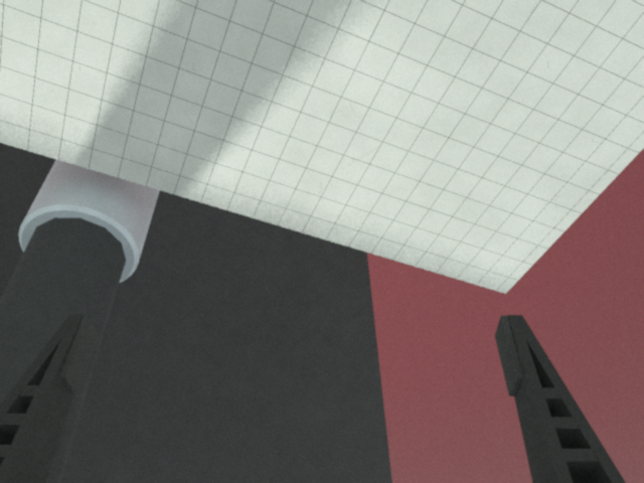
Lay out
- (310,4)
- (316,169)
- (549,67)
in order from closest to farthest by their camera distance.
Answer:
1. (310,4)
2. (549,67)
3. (316,169)

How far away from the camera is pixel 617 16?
0.36 m

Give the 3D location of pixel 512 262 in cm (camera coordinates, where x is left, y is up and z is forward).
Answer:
(-16.4, -1.8, 50.2)

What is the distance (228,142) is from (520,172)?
216mm

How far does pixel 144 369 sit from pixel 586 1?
0.52 meters

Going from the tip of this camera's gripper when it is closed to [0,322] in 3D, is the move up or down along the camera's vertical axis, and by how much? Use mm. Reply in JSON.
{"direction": "down", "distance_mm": 31}

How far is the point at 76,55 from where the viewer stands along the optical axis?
1.204ft

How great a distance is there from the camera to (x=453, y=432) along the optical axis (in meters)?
2.47

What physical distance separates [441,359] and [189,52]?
1898 millimetres

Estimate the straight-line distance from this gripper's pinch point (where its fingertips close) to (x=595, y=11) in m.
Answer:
0.33

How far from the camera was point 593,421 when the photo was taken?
2430 millimetres

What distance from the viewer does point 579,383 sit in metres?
2.24

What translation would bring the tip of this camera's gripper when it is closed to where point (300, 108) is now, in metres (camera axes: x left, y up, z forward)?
(0.009, 0.109, 0.267)

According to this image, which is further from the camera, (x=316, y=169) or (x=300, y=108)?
(x=316, y=169)

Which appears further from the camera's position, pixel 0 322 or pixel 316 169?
pixel 316 169

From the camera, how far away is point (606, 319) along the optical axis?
1972mm

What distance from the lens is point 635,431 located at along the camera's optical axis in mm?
2495

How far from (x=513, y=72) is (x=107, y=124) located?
275 mm

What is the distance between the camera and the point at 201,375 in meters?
0.64

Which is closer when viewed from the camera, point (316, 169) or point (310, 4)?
point (310, 4)

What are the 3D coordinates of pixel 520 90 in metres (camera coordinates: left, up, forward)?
(-0.132, 0.101, 0.390)

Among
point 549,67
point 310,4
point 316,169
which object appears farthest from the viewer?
point 316,169

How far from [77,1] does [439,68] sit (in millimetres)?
224

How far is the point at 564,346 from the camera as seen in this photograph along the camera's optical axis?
6.799 feet

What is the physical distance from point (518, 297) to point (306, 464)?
56.06 inches

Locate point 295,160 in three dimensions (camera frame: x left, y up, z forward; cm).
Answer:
(1.9, 5.9, 42.5)

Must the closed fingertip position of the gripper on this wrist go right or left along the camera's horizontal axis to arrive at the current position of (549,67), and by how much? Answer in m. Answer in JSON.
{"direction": "right", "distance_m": 0.154}
